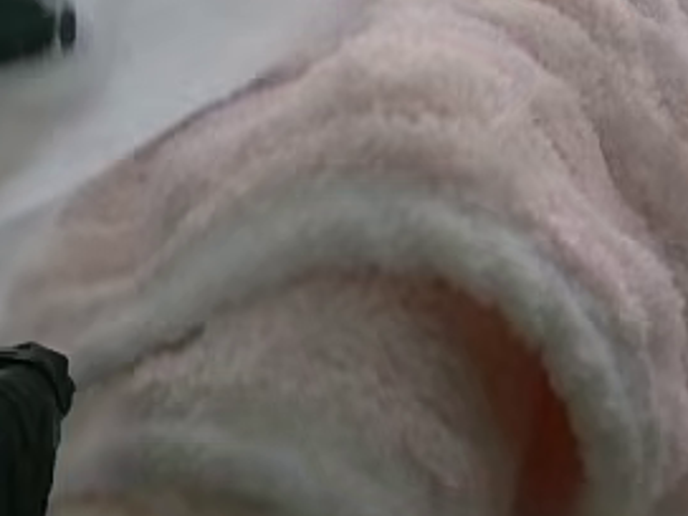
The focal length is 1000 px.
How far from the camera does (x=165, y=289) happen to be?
9.2cm

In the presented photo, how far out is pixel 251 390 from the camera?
0.08m

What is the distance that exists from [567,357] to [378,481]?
1.9 cm

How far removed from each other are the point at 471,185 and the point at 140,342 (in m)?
0.03

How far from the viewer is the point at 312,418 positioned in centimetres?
8.2

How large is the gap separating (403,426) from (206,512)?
0.76 inches

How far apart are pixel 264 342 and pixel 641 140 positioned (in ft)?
0.15

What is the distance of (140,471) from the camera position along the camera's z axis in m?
0.09

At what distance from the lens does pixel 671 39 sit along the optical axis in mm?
114

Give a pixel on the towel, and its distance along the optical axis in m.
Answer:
(448, 332), 0.085 m

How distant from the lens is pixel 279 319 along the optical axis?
86 mm

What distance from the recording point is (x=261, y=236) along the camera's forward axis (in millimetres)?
86

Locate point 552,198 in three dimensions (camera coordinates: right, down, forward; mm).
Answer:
(18, -5, 88)

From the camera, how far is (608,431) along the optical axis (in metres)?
0.09

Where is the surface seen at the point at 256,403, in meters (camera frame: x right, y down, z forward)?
(-0.007, 0.012, 0.084)
